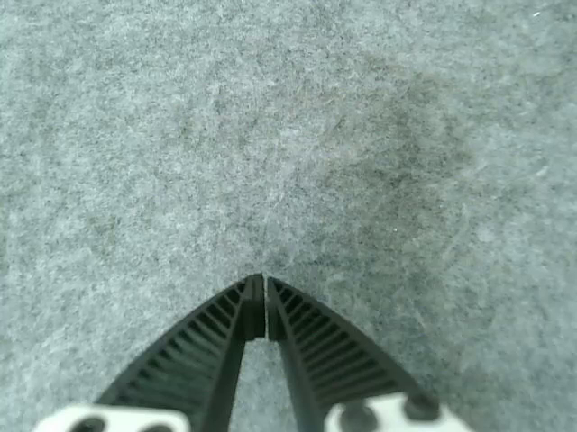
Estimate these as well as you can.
Input: From the camera, how far is the surface at [331, 95]? Roughly is fine.
Output: approx. 0.17 metres
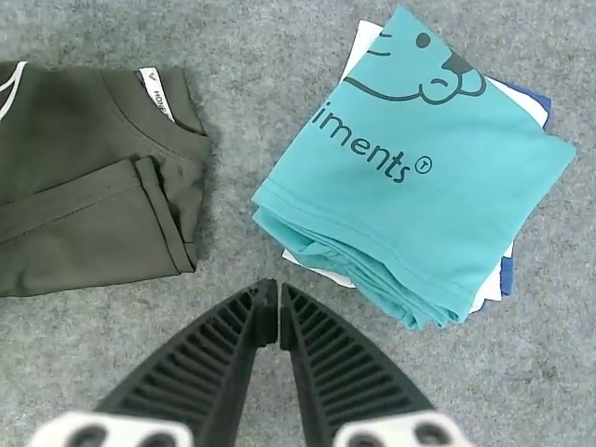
Input: From the camera, how far is the surface at [407, 236]? Roughly is fine.
Output: approx. 0.25 metres
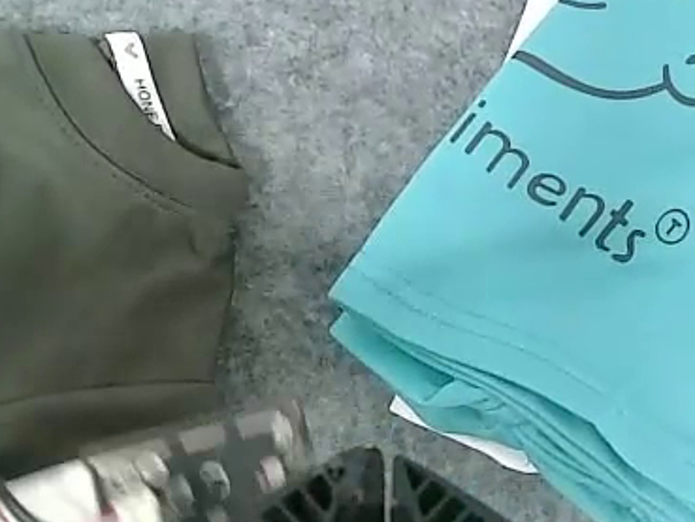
Input: From the camera, how far is the surface at [662, 281]? Roughly is fine.
Output: approx. 0.26 metres
